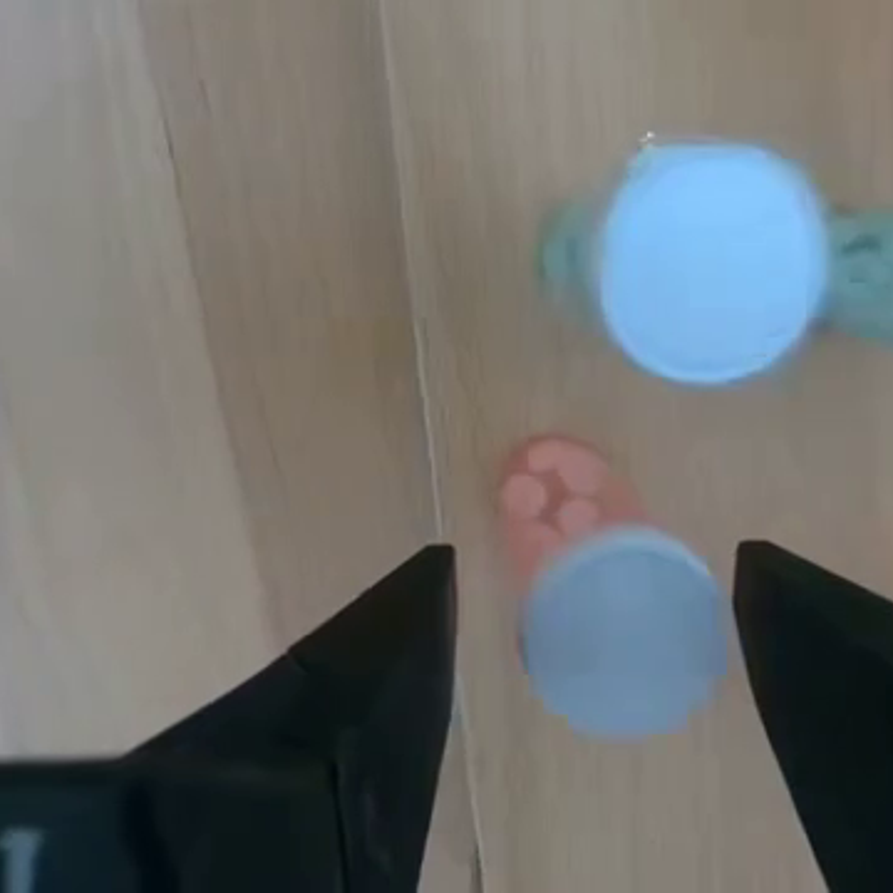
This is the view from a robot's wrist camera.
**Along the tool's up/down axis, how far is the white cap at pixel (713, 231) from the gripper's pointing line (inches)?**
up 1.8

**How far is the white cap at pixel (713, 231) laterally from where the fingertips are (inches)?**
right 0.4

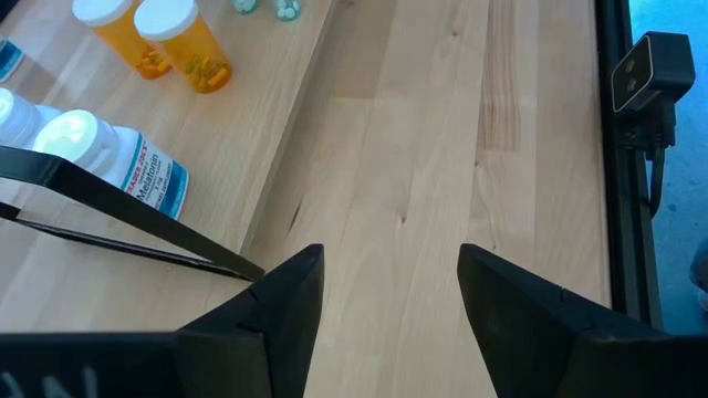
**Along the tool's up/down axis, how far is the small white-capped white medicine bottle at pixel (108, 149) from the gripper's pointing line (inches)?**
up 0.6

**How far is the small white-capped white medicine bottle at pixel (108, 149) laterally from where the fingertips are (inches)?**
left 5.9

